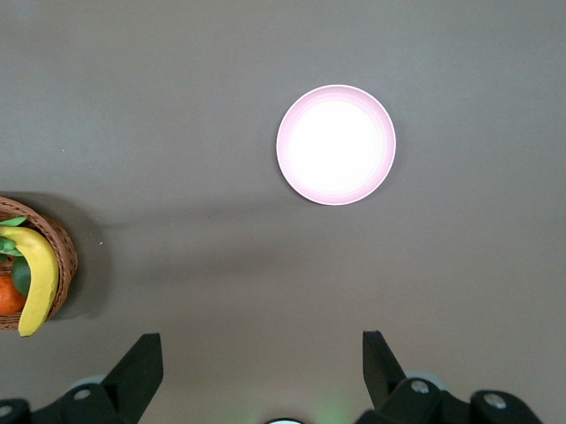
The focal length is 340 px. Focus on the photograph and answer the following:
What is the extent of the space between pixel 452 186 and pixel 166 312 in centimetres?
57.8

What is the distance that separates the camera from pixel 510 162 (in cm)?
58.3

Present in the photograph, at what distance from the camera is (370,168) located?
1.918ft

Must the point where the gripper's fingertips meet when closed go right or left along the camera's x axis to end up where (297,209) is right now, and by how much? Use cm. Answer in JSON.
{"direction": "right", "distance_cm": 3.3}

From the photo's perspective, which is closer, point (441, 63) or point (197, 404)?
point (441, 63)

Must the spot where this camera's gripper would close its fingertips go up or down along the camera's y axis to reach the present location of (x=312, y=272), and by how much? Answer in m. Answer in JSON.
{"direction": "down", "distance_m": 0.050}

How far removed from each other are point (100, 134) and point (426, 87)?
1.862 ft

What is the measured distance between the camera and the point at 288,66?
0.567 meters

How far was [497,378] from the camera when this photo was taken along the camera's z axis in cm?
66.1

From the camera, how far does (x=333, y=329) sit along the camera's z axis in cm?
65.5

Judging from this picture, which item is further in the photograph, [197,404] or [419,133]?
[197,404]

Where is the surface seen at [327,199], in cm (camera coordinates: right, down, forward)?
(7.3, -2.4, 59.1)

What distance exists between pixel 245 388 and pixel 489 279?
1.692 ft

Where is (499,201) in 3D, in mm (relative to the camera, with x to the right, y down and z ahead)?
(376, -20, 596)

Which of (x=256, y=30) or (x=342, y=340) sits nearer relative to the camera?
(x=256, y=30)

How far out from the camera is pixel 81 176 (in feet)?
2.023

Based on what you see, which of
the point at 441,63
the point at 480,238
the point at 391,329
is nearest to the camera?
the point at 441,63

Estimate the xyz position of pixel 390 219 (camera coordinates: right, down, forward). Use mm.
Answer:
(187, 11, 610)

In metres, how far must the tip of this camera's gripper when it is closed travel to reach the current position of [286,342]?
0.536

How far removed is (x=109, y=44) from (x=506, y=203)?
73.6 cm

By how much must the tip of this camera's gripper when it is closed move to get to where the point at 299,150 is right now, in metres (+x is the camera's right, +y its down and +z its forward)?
(0.035, -0.167, 0.419)

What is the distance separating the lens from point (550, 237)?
1.983ft

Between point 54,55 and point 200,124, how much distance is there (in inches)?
10.77

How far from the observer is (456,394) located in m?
0.672

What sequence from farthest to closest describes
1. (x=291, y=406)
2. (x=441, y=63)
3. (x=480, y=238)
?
(x=291, y=406) → (x=480, y=238) → (x=441, y=63)

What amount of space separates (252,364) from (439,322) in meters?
0.369

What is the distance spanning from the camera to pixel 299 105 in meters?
0.565
